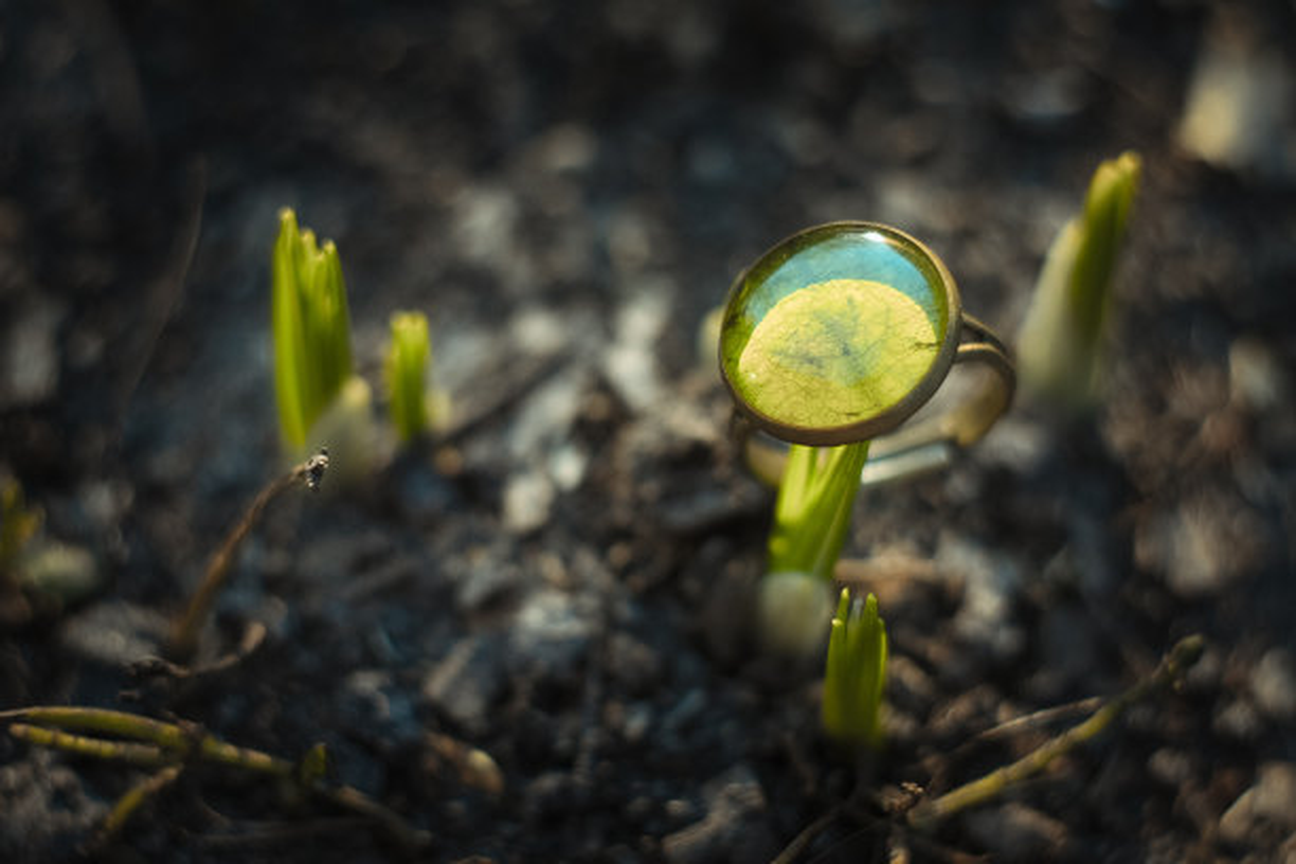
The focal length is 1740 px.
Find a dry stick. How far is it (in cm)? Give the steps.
Pixel: (1059, 742)
Edge pixels: (913, 826), (1203, 649)
Size in pixels = √((1203 - 913)² + (826 - 649)²) = 340 px
Physical size ≈ 2.6 cm
Depth = focal length × physical size / size in pixels = 1740 × 2.6 / 340 = 13.3 cm
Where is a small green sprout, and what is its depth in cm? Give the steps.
Pixel: (1078, 293)
Edge pixels: (1047, 403), (1123, 153)
Size in pixels = √((1123 - 1047)² + (403 - 153)²) = 261 px
Physical size ≈ 2.2 cm
Depth = focal length × physical size / size in pixels = 1740 × 2.2 / 261 = 14.7 cm
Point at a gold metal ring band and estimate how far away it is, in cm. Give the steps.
Pixel: (922, 435)
Edge pixels: (761, 479), (1015, 382)
Size in pixels = √((1015 - 761)² + (479 - 382)²) = 272 px
Physical size ≈ 2.2 cm
Depth = focal length × physical size / size in pixels = 1740 × 2.2 / 272 = 14.1 cm
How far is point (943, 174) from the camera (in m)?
0.173
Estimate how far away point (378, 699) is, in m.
0.138
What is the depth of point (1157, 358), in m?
0.160
